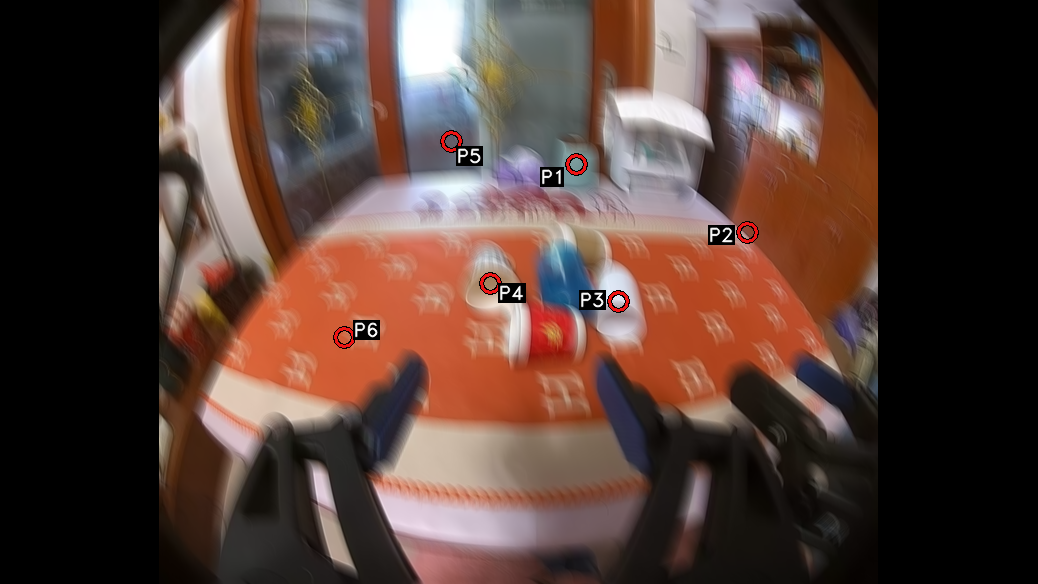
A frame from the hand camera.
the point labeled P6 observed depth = 338 mm
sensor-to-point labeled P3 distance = 307 mm
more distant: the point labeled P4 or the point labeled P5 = the point labeled P5
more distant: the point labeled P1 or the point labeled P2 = the point labeled P2
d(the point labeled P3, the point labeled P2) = 2309 mm
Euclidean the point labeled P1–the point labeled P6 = 662 mm
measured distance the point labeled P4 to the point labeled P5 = 667 mm
